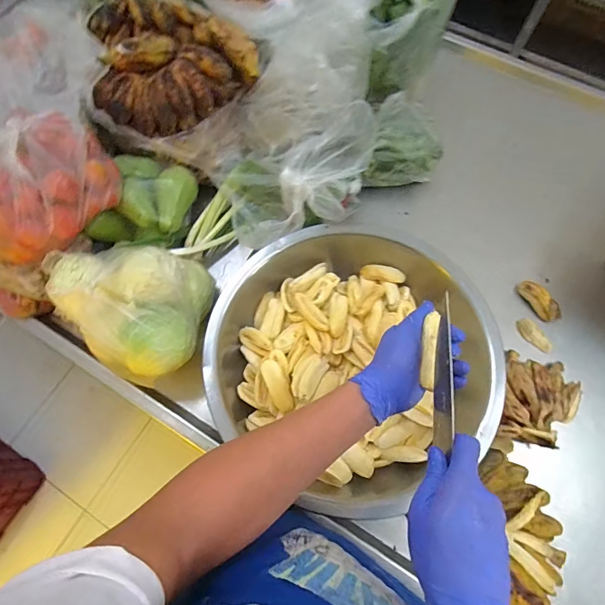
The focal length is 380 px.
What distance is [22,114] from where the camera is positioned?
598 millimetres

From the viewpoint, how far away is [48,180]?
1.859ft

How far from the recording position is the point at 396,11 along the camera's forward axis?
2.271 ft

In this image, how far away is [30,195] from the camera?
1.860 ft

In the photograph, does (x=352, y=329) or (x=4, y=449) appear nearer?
(x=352, y=329)

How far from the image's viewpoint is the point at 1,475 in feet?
3.77

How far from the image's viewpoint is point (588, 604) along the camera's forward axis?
585mm

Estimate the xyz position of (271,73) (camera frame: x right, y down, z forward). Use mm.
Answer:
(-54, -395, 670)

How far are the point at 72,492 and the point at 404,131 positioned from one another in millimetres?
1442

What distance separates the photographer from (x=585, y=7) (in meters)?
1.31

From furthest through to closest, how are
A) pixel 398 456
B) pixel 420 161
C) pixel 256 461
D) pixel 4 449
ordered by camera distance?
pixel 4 449 → pixel 420 161 → pixel 398 456 → pixel 256 461

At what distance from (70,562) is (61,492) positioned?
1285 millimetres

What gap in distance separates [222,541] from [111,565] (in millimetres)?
120

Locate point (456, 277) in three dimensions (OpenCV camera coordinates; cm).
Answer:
(25.1, -4.0, 63.2)

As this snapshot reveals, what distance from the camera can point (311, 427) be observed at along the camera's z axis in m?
0.39

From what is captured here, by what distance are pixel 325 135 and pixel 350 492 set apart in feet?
1.92

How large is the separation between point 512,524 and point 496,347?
0.26m

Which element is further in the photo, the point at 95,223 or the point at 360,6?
the point at 95,223

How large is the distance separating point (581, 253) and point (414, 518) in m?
0.70

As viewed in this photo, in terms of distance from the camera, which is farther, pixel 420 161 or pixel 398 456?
pixel 420 161

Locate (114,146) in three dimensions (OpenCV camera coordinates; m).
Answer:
(-0.384, -0.317, 0.781)

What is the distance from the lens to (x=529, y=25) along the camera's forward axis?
1403mm

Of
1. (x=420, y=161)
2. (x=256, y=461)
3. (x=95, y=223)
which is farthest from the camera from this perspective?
(x=420, y=161)
